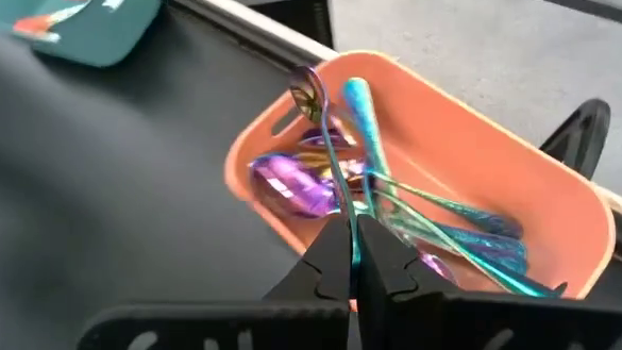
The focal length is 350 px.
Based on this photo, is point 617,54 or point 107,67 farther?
point 617,54

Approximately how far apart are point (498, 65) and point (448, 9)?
36.2cm

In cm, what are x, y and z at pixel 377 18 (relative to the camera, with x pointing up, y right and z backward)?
(70.0, 30.0, -153.4)

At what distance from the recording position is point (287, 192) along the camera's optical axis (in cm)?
24.8

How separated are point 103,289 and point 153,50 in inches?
11.04

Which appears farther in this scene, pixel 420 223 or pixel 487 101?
pixel 487 101

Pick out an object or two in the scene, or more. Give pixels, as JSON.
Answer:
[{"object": "thin iridescent spoon", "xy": [306, 94]}]

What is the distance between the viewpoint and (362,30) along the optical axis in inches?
59.93

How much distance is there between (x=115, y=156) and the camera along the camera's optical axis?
35.8 cm

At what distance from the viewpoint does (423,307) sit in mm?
52

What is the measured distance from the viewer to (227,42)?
403 mm

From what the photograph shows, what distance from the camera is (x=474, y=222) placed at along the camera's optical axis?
261 mm

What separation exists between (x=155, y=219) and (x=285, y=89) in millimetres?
181

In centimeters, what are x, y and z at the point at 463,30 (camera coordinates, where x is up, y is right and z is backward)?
(60.1, 63.2, -142.0)

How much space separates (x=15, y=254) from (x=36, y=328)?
7.9 centimetres

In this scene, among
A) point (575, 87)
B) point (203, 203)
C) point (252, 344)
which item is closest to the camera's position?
point (252, 344)

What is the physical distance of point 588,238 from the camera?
0.193 m

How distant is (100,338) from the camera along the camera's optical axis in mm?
36
